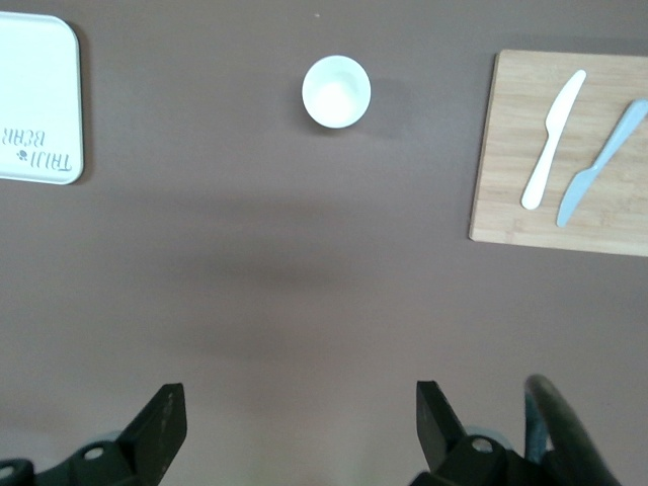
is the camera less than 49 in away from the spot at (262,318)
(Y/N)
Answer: Y
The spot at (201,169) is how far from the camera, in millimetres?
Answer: 548 mm, roughly.
